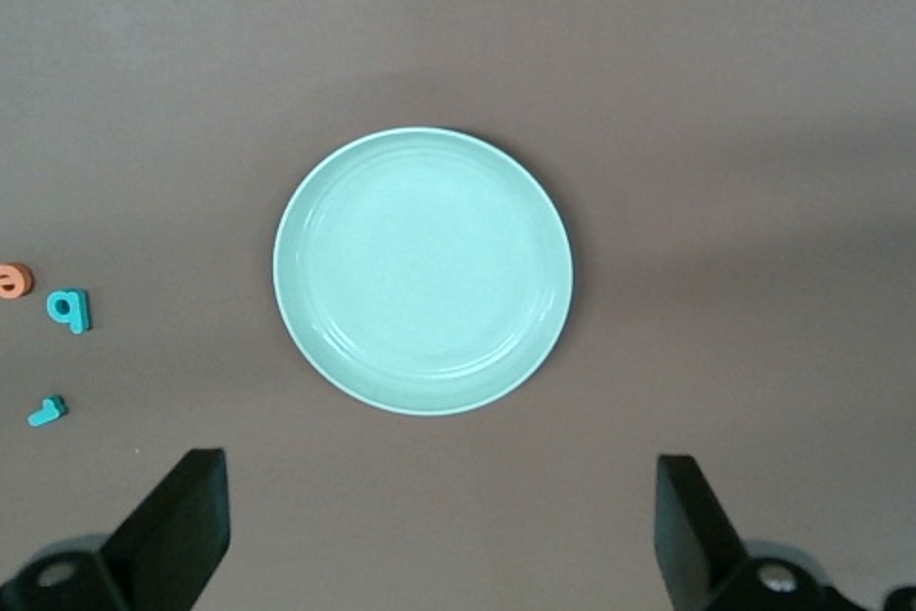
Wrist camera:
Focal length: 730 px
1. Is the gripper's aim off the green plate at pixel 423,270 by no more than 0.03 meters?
no
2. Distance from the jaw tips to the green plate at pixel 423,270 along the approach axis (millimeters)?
About 339 millimeters along the axis.
